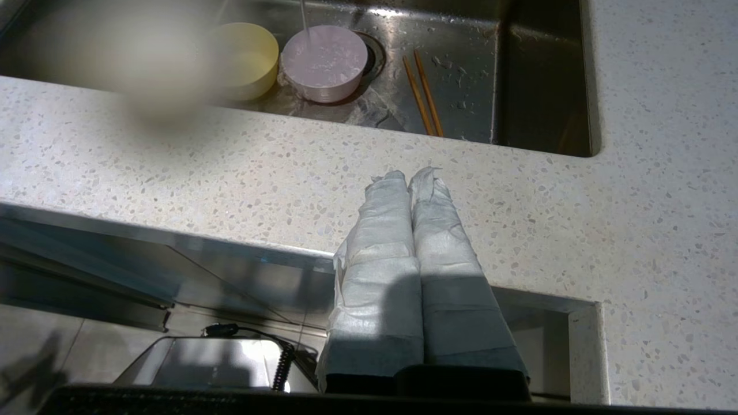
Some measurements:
Where along the depth axis is the point at 633,350, counting from the camera (inches)? Leave out the unit.
7.7
Quick one: depth of the point at 51,334 (inches)? Leave out the unit.
39.7
Which is nearer to us in this shot, the point at 720,53 or the point at 162,31?
point at 720,53
Depth to the point at 573,187, please. (Unit: inches) Leave out the unit.
9.3
The point at 59,208 — depth (inches)? Leave out the unit.
9.5
At what distance from the camera does the point at 37,178 appear (inches)? Leave out the unit.
9.9
